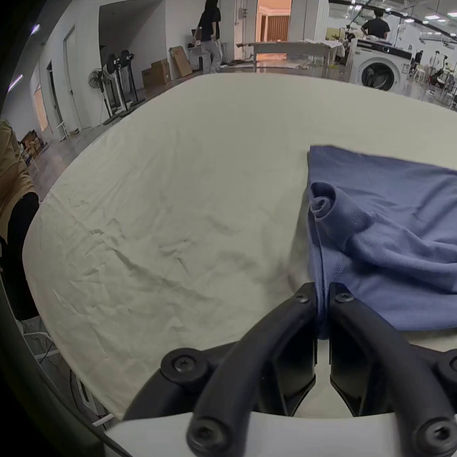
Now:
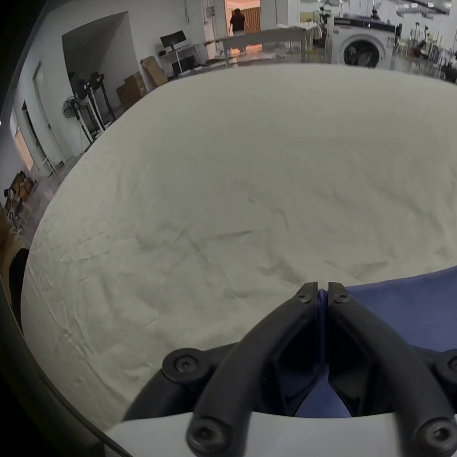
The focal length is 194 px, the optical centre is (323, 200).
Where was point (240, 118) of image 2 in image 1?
[275, 112]
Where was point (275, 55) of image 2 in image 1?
[298, 66]
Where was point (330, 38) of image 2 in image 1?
[351, 57]
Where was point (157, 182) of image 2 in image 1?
[210, 142]
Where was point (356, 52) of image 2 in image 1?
[373, 74]
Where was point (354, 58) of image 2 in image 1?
[370, 79]
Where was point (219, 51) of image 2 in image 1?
[245, 53]
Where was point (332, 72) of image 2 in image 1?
[348, 90]
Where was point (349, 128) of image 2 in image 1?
[353, 130]
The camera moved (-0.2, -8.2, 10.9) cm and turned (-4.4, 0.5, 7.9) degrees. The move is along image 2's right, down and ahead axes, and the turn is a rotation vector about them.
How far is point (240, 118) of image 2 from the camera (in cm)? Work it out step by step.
In image 1: (275, 112)
Lens distortion: too large to triangulate
Depth ≈ 32.3 cm
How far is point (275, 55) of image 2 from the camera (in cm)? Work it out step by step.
In image 1: (298, 66)
Lens distortion: too large to triangulate
Depth ≈ 382.9 cm
